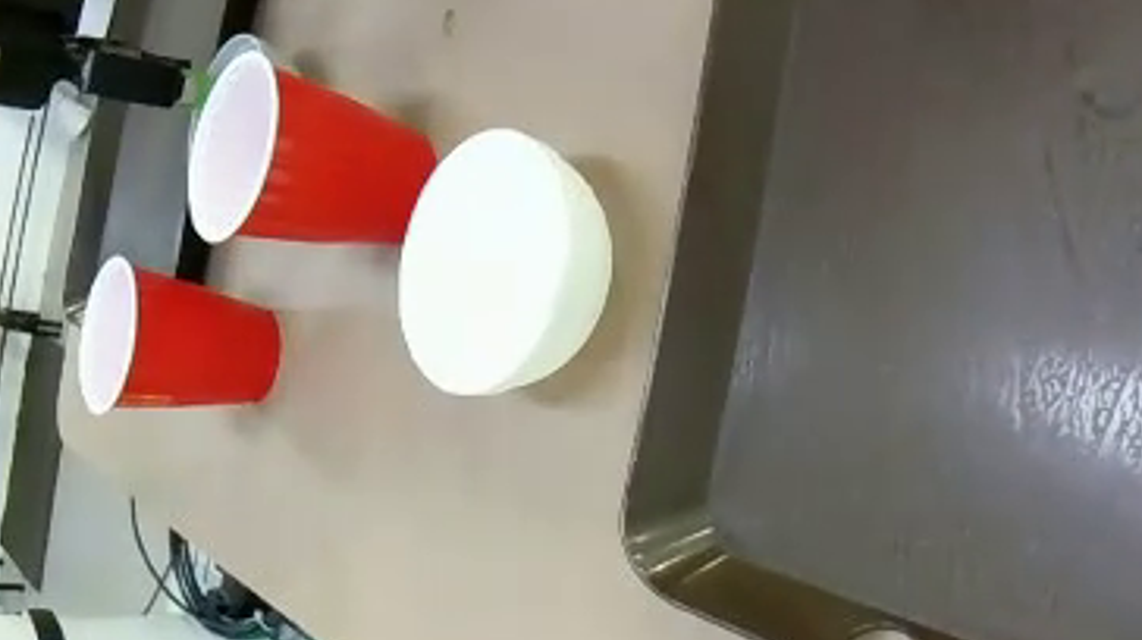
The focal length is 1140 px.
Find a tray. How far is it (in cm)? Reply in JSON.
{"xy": [1040, 352], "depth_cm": 30.7}
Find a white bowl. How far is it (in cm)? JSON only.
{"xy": [503, 280], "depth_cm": 45.2}
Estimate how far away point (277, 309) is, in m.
0.73
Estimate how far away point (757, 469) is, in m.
0.40
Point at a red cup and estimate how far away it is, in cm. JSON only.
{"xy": [161, 343], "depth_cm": 66.9}
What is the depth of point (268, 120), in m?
0.54
